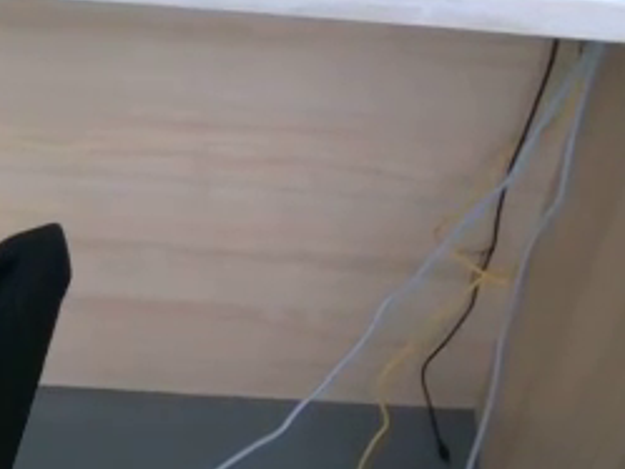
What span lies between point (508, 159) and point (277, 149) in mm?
243

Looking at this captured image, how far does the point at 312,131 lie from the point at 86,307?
412 mm

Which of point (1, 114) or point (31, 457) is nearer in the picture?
point (1, 114)

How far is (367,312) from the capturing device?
3.439ft

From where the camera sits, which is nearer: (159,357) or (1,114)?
(1,114)

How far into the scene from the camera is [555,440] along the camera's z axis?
32.67 inches

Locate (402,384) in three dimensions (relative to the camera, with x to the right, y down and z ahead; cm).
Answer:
(12.6, 21.5, 115.4)

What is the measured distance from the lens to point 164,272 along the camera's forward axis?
1.013 meters

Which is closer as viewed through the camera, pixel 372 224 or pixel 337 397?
pixel 372 224

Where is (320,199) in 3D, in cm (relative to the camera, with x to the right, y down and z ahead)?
(0.8, -3.6, 92.0)

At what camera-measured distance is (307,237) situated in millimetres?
962

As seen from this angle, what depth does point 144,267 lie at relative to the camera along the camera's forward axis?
100.7cm

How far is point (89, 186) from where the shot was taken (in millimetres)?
918

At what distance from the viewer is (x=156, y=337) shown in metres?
1.101

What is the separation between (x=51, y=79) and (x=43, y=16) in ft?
0.216

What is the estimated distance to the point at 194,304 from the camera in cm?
105.3

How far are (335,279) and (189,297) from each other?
0.612ft

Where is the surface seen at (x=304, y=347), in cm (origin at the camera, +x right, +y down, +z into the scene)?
(-1.1, 15.4, 110.3)

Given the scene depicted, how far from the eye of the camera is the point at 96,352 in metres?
1.129

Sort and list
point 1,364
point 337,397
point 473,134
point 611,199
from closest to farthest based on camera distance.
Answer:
point 1,364 < point 611,199 < point 473,134 < point 337,397

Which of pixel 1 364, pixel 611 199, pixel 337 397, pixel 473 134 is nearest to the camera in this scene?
pixel 1 364

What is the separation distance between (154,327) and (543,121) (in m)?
0.561

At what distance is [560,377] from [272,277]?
36.5 centimetres
